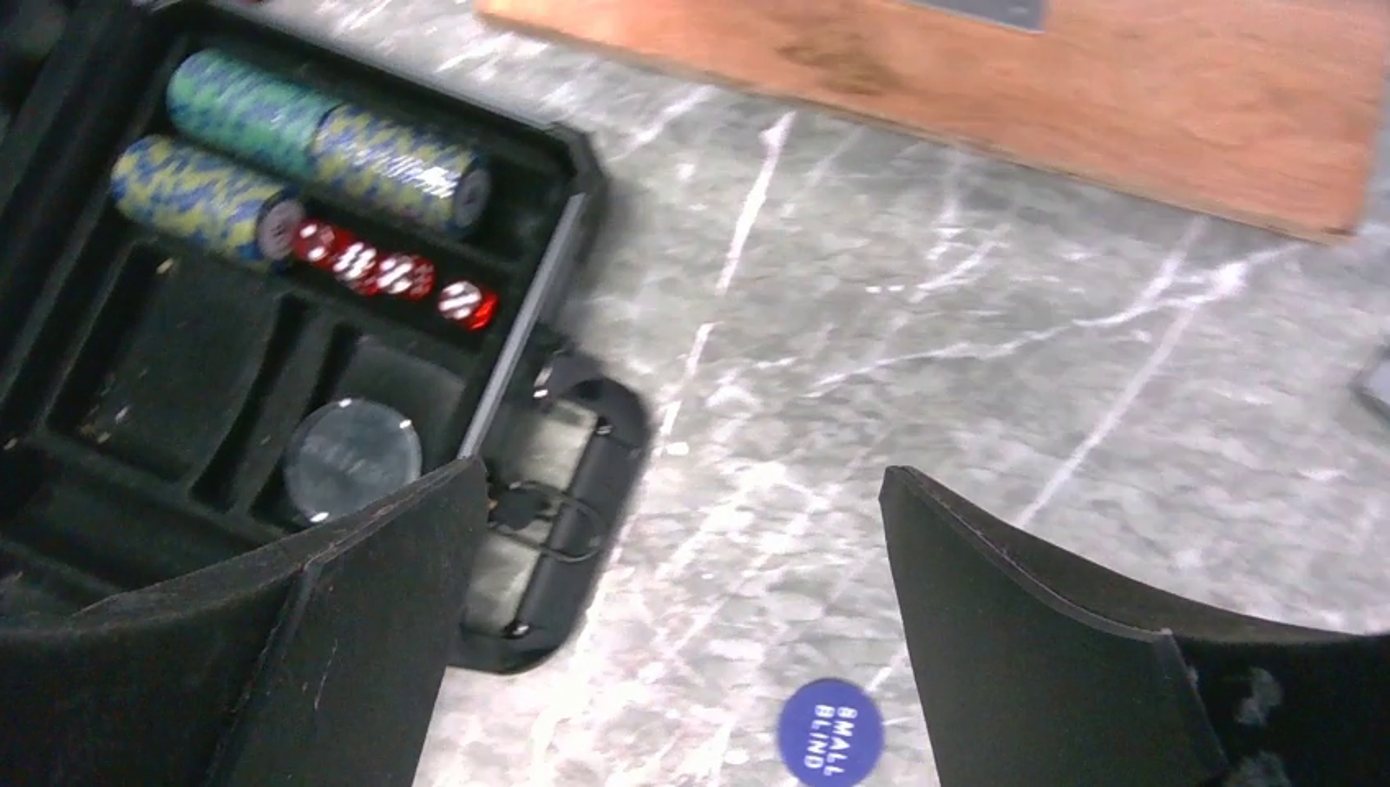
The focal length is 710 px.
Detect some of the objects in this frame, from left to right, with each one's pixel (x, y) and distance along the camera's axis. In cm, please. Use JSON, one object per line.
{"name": "black poker chip case", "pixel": [300, 428], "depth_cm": 32.3}
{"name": "red die", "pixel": [317, 243], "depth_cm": 32.1}
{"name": "red die", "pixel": [356, 266], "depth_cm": 31.9}
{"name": "red die", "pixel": [412, 277], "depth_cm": 31.9}
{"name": "red die", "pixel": [469, 305], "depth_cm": 31.7}
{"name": "blue small blind button", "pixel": [830, 733], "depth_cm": 32.1}
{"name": "brown wooden board", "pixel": [1254, 112], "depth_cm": 34.3}

